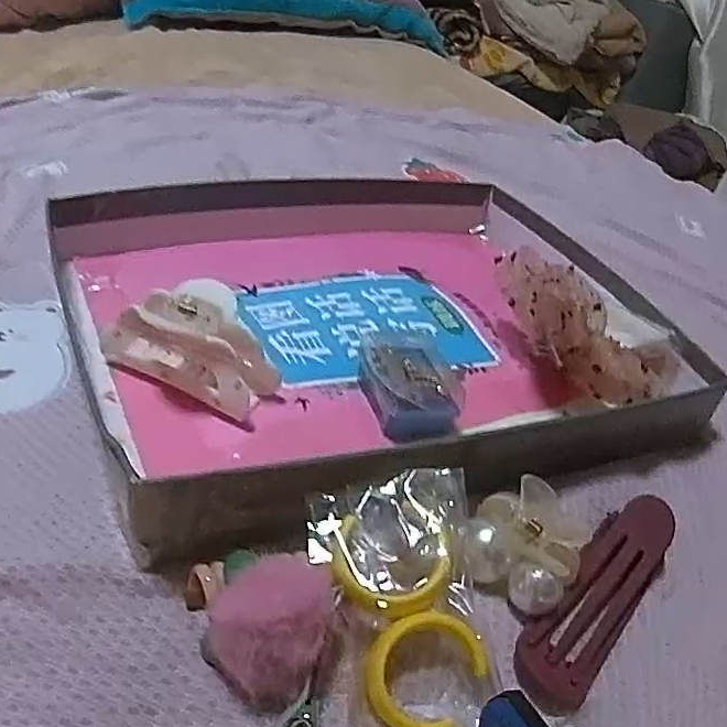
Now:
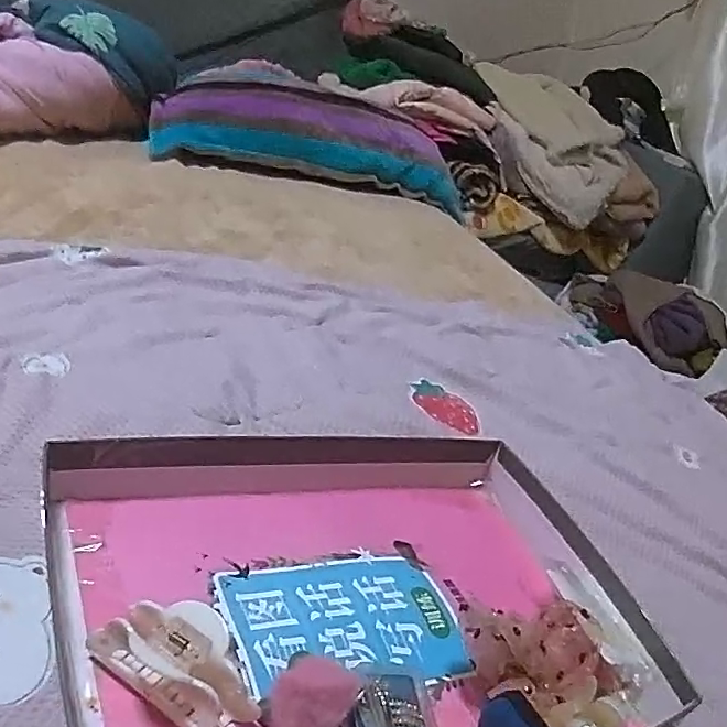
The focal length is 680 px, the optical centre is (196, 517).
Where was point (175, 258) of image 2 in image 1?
[161, 89]
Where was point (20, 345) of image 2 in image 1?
[17, 160]
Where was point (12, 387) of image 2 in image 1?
[13, 188]
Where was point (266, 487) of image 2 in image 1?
[266, 230]
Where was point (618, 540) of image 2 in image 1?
[626, 276]
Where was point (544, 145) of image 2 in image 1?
out of view
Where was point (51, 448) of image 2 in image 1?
[52, 210]
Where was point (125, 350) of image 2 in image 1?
[119, 152]
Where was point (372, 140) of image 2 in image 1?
out of view
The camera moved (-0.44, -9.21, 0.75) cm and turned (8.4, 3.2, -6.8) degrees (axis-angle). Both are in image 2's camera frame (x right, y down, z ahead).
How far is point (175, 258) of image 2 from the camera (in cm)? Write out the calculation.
Same point in image 1: (161, 89)
Lens distortion: too large to triangulate
Depth: about 65.4 cm
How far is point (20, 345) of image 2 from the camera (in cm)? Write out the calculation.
Same point in image 1: (17, 160)
Lens distortion: too large to triangulate
Depth: about 47.5 cm
